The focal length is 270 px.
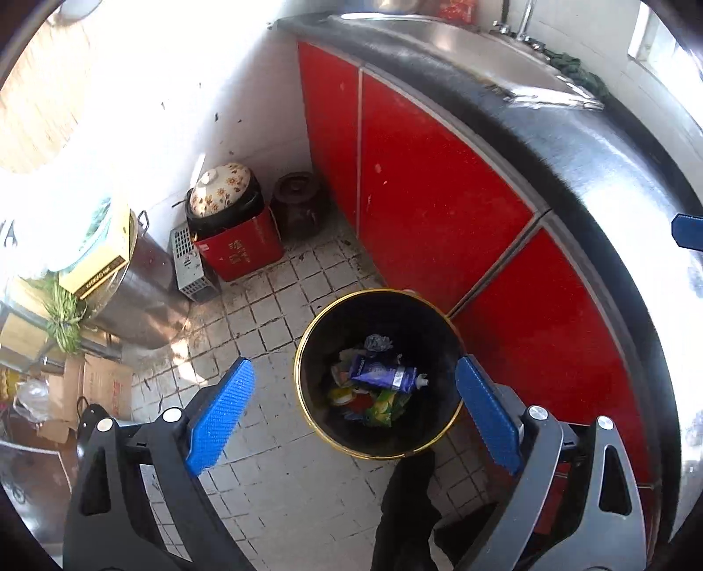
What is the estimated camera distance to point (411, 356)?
52.1 cm

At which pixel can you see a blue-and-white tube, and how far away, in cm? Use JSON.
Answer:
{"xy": [386, 376], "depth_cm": 49.9}

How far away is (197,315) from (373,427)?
2.602 feet

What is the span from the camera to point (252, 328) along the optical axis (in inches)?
35.37

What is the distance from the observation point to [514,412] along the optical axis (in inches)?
2.67

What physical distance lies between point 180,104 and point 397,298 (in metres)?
0.810

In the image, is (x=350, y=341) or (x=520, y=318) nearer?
(x=520, y=318)

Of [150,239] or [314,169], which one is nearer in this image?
[150,239]

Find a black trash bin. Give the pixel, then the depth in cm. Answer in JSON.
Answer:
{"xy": [432, 325], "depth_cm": 41.1}

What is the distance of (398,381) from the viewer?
488 mm

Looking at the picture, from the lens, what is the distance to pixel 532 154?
0.161 metres

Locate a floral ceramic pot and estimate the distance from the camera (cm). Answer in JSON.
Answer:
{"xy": [224, 195], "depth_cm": 71.2}

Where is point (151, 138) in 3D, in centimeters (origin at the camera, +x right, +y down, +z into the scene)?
(-62.4, -45.2, 56.8)

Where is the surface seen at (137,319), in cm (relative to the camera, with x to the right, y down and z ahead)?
(-72.0, 11.6, 68.5)

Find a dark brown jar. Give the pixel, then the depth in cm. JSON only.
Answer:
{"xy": [298, 204], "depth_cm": 87.8}

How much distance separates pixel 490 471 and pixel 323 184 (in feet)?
3.881

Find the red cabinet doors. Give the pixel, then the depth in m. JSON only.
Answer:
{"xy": [431, 193], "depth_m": 0.392}

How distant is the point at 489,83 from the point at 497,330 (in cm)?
34.7

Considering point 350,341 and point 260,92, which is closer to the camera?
point 350,341

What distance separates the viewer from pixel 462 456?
27.30 inches

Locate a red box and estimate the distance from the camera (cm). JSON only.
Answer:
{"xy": [246, 250], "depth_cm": 86.3}

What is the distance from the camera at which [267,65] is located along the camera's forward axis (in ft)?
1.893

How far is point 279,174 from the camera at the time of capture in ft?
3.195
